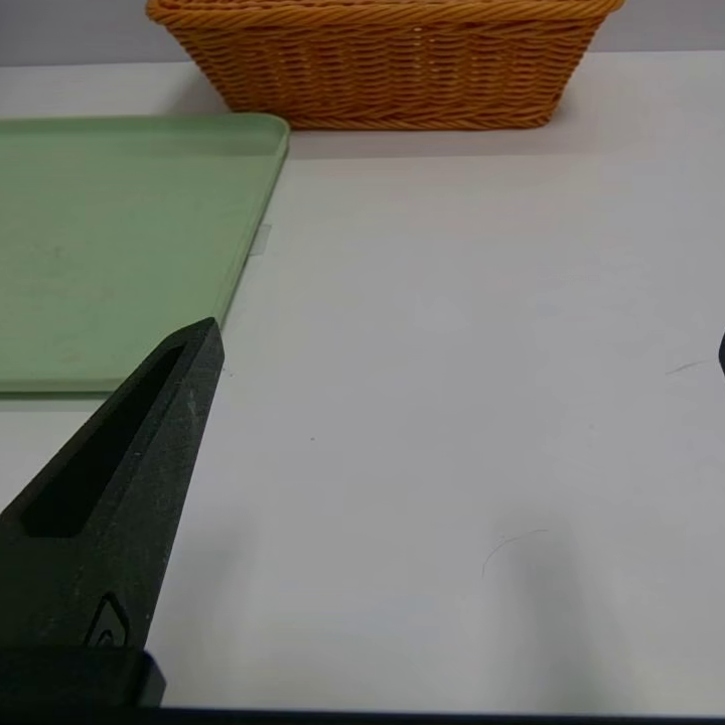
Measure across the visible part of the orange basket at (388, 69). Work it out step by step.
True size ≈ 24.4 cm
Edges: (196, 65), (578, 65)
Apparent size = 578 - 196 = 382 px
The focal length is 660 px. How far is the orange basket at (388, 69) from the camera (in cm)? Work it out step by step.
Distance from the camera = focal length * true size / apparent size = 660 * 24.4 / 382 = 42.2 cm
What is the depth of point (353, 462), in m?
0.235
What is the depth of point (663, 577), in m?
0.198
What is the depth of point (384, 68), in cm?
41.2
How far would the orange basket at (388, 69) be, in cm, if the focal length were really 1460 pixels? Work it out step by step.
Distance from the camera = focal length * true size / apparent size = 1460 * 24.4 / 382 = 93.3 cm
